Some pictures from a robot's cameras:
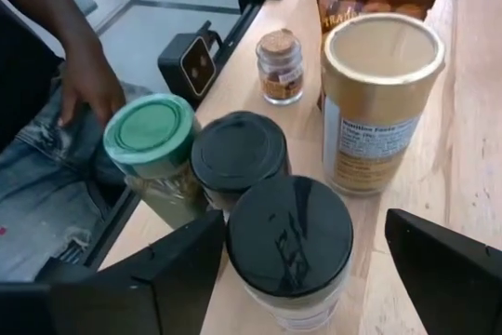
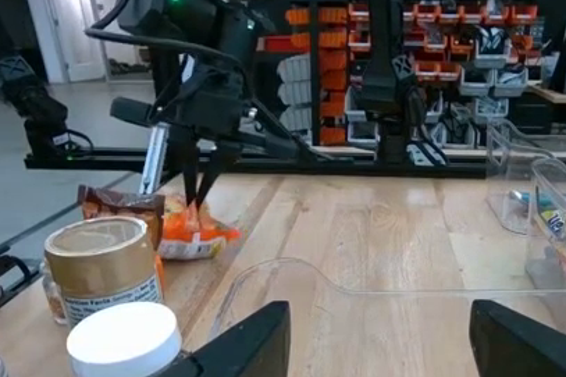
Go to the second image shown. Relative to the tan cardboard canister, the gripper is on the right.
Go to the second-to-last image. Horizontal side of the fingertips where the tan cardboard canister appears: right
